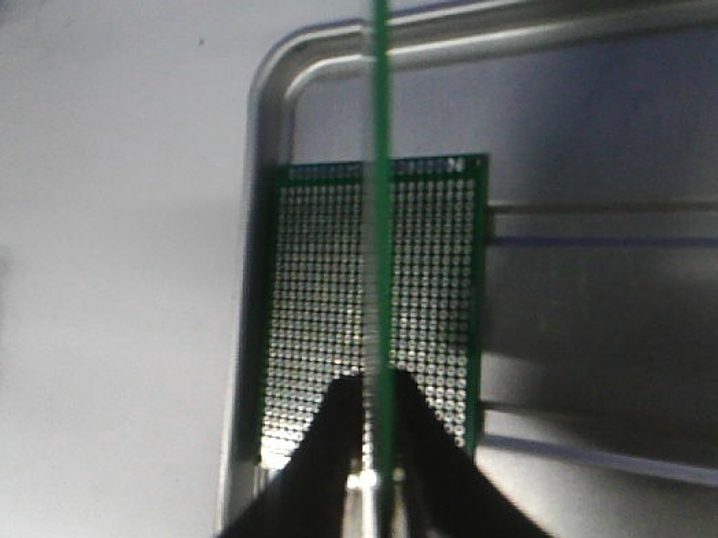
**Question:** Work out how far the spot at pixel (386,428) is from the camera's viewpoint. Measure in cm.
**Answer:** Depth: 9.5 cm.

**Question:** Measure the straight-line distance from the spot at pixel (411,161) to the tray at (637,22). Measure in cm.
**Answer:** 5.5 cm or so.

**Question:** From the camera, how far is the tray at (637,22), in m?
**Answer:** Looks like 0.134 m.

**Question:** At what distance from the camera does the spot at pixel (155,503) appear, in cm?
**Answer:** Close to 19.3 cm.

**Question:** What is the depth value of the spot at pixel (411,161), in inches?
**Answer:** Around 6.1 in.

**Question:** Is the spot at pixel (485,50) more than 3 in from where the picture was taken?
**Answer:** yes

